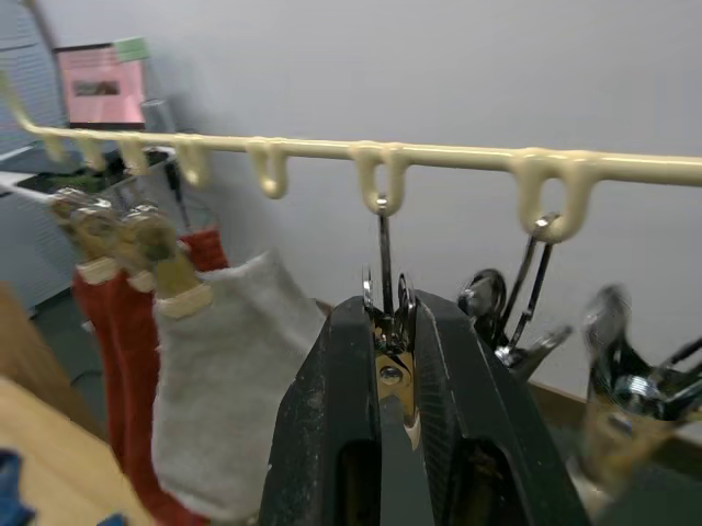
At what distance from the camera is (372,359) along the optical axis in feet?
0.239

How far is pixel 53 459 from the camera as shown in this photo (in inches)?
14.14

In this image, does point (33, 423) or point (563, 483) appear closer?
point (563, 483)

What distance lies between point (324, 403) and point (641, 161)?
0.292ft

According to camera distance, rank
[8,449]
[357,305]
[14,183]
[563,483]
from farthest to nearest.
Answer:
[14,183] > [8,449] > [357,305] > [563,483]

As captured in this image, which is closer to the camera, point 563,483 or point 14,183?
point 563,483

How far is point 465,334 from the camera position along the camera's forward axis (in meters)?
0.079

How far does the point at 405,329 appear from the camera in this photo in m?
0.100

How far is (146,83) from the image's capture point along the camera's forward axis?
105.5 cm

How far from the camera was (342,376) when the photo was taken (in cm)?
6.9

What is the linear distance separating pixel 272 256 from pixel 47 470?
0.317 meters

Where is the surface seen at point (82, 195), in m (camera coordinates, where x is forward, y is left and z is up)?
(0.187, 0.119, 0.030)

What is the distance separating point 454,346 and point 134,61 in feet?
3.971

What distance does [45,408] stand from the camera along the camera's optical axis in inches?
16.08

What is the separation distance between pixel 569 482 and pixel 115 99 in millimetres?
1293

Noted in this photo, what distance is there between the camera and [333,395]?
0.216 feet

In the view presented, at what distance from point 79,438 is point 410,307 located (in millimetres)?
403

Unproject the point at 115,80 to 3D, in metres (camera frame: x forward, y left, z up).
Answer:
(1.074, 0.601, 0.464)

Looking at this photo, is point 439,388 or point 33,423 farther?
point 33,423

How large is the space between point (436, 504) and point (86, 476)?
0.383 metres

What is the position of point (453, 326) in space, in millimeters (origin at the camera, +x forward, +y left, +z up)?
(82, -19, -12)

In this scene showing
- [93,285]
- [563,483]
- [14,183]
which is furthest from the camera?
[14,183]

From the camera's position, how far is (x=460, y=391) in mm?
66
